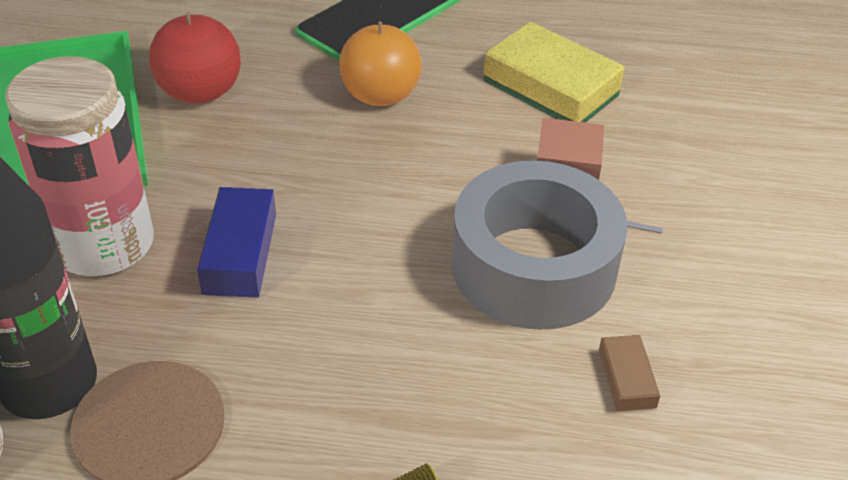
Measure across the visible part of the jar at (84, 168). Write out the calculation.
Actual span ~ 14.7 cm
Opposite edges: (48, 59), (119, 270)
Apparent span = sqrt((119 - 48)**2 + (270 - 59)**2) = 223 px
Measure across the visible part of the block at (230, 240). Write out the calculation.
Actual span ~ 4.3 cm
Opposite edges: (206, 235), (268, 248)
Apparent span = sqrt((268 - 206)**2 + (248 - 235)**2) = 63 px
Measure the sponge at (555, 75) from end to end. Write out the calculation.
Actual span ~ 10.6 cm
Opposite edges: (494, 46), (610, 102)
Apparent span = sqrt((610 - 494)**2 + (102 - 46)**2) = 129 px
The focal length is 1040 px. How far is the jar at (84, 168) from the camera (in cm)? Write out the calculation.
Depth = focal length * actual span / apparent span = 1040 * 14.7 / 223 = 68.6 cm
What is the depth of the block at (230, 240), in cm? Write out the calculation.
Depth = focal length * actual span / apparent span = 1040 * 4.3 / 63 = 71.0 cm
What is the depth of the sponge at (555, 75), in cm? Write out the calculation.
Depth = focal length * actual span / apparent span = 1040 * 10.6 / 129 = 85.5 cm
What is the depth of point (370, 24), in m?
0.93
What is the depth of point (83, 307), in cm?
69.5
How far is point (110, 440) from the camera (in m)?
0.62
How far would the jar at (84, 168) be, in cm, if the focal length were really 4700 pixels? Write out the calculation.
Depth = focal length * actual span / apparent span = 4700 * 14.7 / 223 = 309.8 cm
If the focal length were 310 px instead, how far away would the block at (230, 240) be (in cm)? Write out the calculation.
Depth = focal length * actual span / apparent span = 310 * 4.3 / 63 = 21.2 cm
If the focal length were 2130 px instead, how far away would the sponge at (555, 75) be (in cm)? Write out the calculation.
Depth = focal length * actual span / apparent span = 2130 * 10.6 / 129 = 175.0 cm
